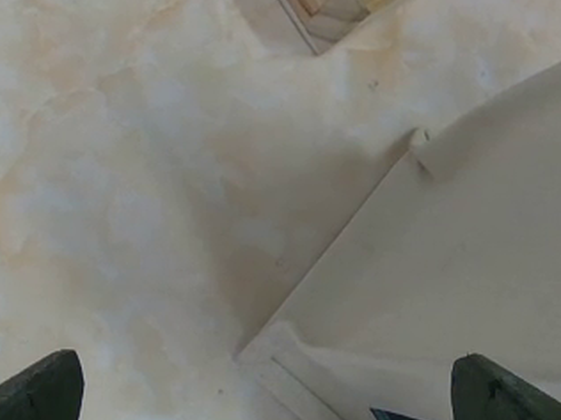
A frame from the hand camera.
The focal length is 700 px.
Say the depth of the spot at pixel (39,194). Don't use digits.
twenty-eight centimetres
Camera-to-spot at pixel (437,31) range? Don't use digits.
thirty-seven centimetres
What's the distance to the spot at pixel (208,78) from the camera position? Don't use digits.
thirty-two centimetres
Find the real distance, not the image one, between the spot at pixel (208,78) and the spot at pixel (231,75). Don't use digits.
one centimetre
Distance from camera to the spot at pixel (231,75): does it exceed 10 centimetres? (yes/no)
yes
